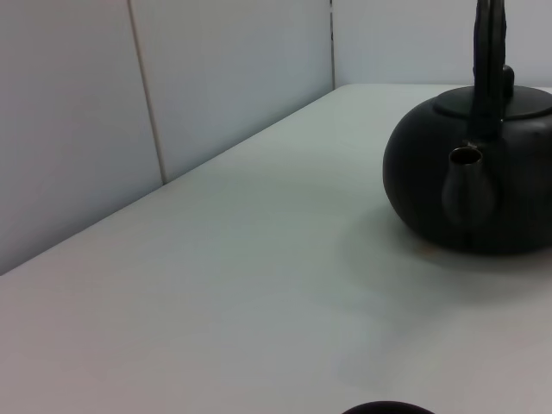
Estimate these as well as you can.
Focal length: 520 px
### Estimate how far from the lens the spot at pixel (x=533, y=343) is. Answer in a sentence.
From the lens, the spot at pixel (x=533, y=343) is about 26cm away.

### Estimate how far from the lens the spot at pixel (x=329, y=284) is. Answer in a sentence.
From the lens, the spot at pixel (x=329, y=284) is about 32cm away.

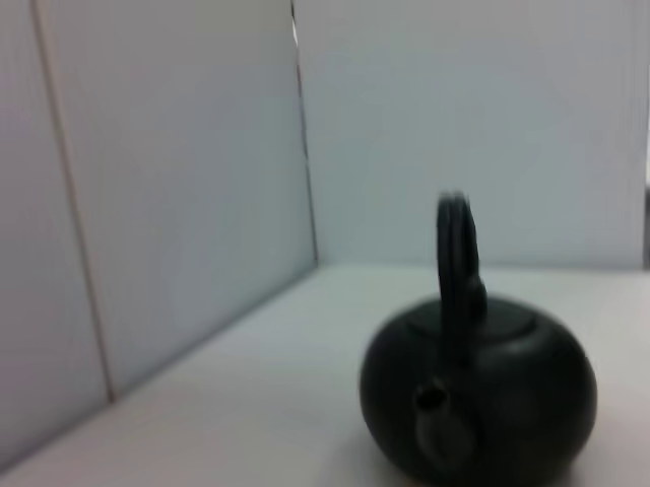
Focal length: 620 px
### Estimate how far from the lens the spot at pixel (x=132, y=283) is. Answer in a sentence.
From the lens, the spot at pixel (x=132, y=283) is about 52cm away.

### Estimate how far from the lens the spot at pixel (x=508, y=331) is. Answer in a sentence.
From the lens, the spot at pixel (x=508, y=331) is about 33cm away.

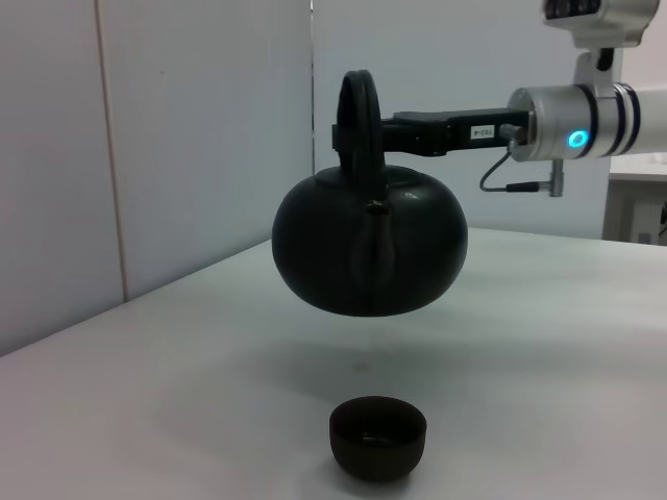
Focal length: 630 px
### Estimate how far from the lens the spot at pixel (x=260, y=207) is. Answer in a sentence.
From the lens, the spot at pixel (x=260, y=207) is about 81cm away.

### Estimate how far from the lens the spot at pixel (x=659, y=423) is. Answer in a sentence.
From the lens, the spot at pixel (x=659, y=423) is about 38cm away.

